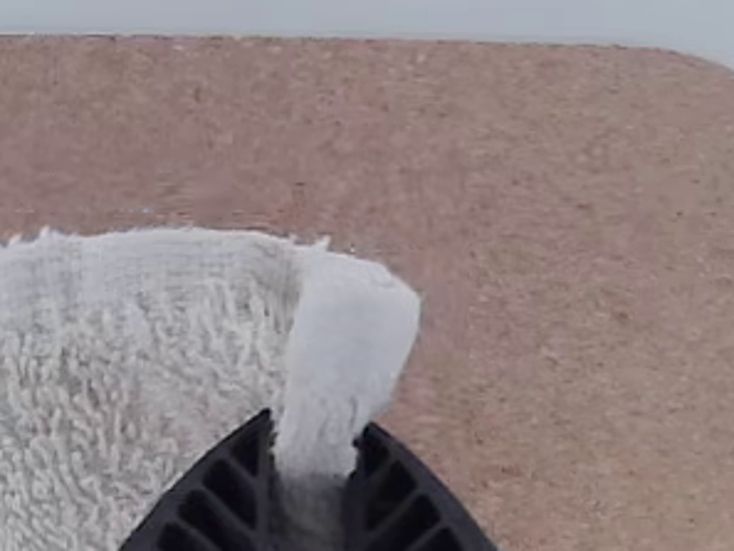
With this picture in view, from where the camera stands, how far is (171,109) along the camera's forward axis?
25.5 cm

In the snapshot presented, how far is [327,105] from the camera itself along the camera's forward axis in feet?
0.84

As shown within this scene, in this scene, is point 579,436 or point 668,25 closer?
point 579,436

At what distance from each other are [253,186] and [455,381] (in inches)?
2.04

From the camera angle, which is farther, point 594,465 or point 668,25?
point 668,25

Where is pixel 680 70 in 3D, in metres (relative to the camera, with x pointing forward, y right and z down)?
(0.263, 0.063, -0.041)

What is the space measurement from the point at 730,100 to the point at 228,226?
10.2 centimetres

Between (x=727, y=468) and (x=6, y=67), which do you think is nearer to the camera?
(x=727, y=468)

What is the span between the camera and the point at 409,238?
0.24 m

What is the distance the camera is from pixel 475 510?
0.22 metres

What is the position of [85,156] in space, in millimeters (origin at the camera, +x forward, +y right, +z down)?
(250, -52, -22)

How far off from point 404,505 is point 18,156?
0.14 metres

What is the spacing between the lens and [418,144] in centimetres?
25.3

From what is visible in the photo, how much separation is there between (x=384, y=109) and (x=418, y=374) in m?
0.05

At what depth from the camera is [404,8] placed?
0.27 metres

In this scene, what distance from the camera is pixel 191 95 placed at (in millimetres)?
256

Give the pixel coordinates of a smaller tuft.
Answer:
(352, 334)

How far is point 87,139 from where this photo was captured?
0.824ft
